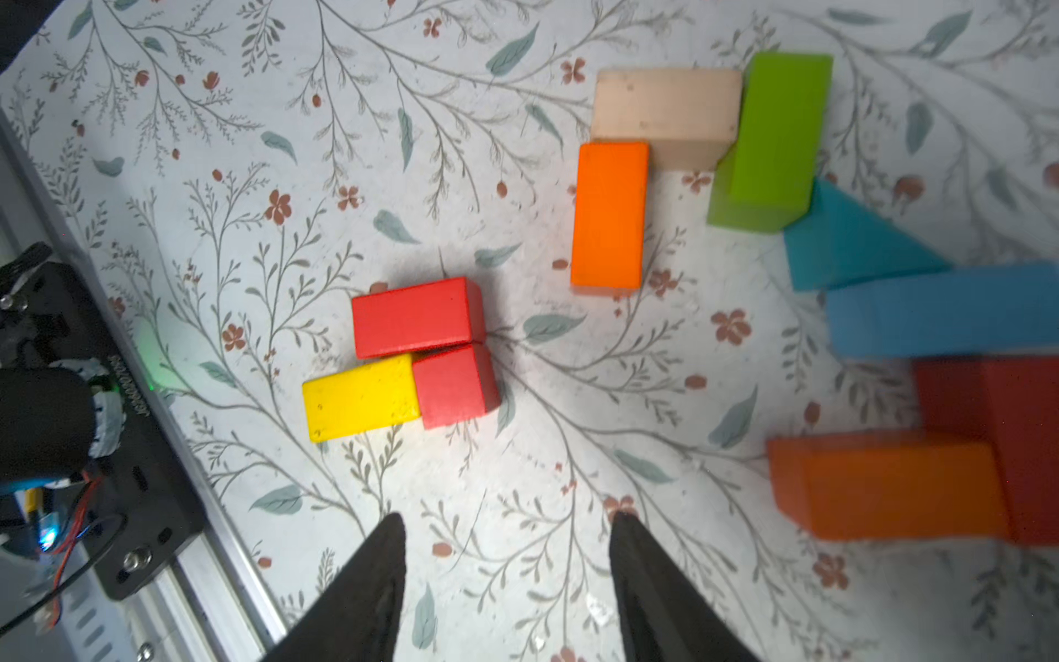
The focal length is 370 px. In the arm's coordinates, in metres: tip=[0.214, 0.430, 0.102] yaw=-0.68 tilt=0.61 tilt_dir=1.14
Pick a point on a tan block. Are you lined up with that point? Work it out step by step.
Tan block: pixel (674, 108)
Spot straight below the gripper: (545, 460)
Error right in the image ≈ 0.057 m
Error up in the image ≈ 0.144 m
Image right, in the arm's axes = (cos(yaw), sin(yaw)) = (cos(-0.68), sin(-0.68)) = (0.778, -0.629)
Image up, in the arm's axes = (-sin(yaw), cos(yaw)) = (0.629, 0.778)
Move = error right · image right + error up · image up = 0.057 · (0.778, -0.629) + 0.144 · (0.629, 0.778) = (0.135, 0.076) m
Goal = tip + move = (0.214, 0.430) + (0.135, 0.076) = (0.349, 0.506) m
Distance to move = √(0.135² + 0.076²) = 0.155 m
Lined up (within 0.02 m)? 0.155 ≥ 0.02, so no
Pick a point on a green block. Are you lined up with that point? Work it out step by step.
Green block: pixel (763, 182)
Spot straight below the gripper: (545, 460)
Error right in the image ≈ 0.090 m
Error up in the image ≈ 0.111 m
Image right, in the arm's axes = (cos(yaw), sin(yaw)) = (cos(-0.68), sin(-0.68)) = (0.778, -0.629)
Image up, in the arm's axes = (-sin(yaw), cos(yaw)) = (0.629, 0.778)
Move = error right · image right + error up · image up = 0.090 · (0.778, -0.629) + 0.111 · (0.629, 0.778) = (0.140, 0.030) m
Goal = tip + move = (0.214, 0.430) + (0.140, 0.030) = (0.354, 0.460) m
Distance to move = √(0.140² + 0.030²) = 0.143 m
Lined up (within 0.02 m)? 0.143 ≥ 0.02, so no
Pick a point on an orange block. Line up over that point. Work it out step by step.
Orange block: pixel (612, 166)
Spot straight below the gripper: (545, 460)
Error right in the image ≈ 0.031 m
Error up in the image ≈ 0.122 m
Image right, in the arm's axes = (cos(yaw), sin(yaw)) = (cos(-0.68), sin(-0.68)) = (0.778, -0.629)
Image up, in the arm's axes = (-sin(yaw), cos(yaw)) = (0.629, 0.778)
Move = error right · image right + error up · image up = 0.031 · (0.778, -0.629) + 0.122 · (0.629, 0.778) = (0.101, 0.075) m
Goal = tip + move = (0.214, 0.430) + (0.101, 0.075) = (0.315, 0.505) m
Distance to move = √(0.101² + 0.075²) = 0.126 m
Lined up before the move (within 0.02 m)? 0.126 ≥ 0.02, so no
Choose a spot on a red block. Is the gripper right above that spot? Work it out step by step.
Red block: pixel (432, 315)
Spot straight below the gripper: (545, 460)
Error right in the image ≈ -0.049 m
Error up in the image ≈ 0.063 m
Image right, in the arm's axes = (cos(yaw), sin(yaw)) = (cos(-0.68), sin(-0.68)) = (0.778, -0.629)
Image up, in the arm's axes = (-sin(yaw), cos(yaw)) = (0.629, 0.778)
Move = error right · image right + error up · image up = -0.049 · (0.778, -0.629) + 0.063 · (0.629, 0.778) = (0.002, 0.080) m
Goal = tip + move = (0.214, 0.430) + (0.002, 0.080) = (0.216, 0.510) m
Distance to move = √(0.002² + 0.080²) = 0.080 m
Lined up (within 0.02 m)? 0.080 ≥ 0.02, so no
